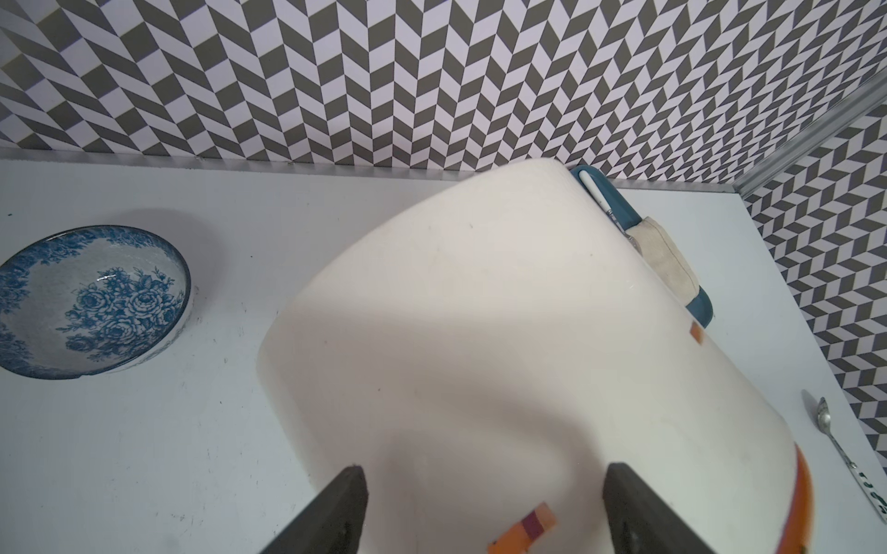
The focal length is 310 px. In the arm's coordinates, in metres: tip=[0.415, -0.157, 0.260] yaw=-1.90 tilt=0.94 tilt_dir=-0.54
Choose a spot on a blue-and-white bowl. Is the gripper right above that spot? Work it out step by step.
Blue-and-white bowl: at (103, 260)
Where the gripper would land: (467, 471)
Gap right in the image ≈ -0.271 m
Gap up in the image ≈ 0.149 m
Image right, in the arm's axes = (cos(yaw), sin(yaw)) = (cos(-1.90), sin(-1.90)) = (-0.323, -0.946)
Image up, in the arm's axes = (-sin(yaw), cos(yaw)) = (0.946, -0.323)
Move = gap right · image right + gap up · image up = -0.271 · (-0.323, -0.946) + 0.149 · (0.946, -0.323) = (0.228, 0.208) m
Goal = tip + move = (0.415, -0.157) + (0.228, 0.208) = (0.643, 0.051) m
Length of the move = √(0.228² + 0.208²) = 0.309 m
Lined up (within 0.02 m)? 0.309 ≥ 0.02, so no
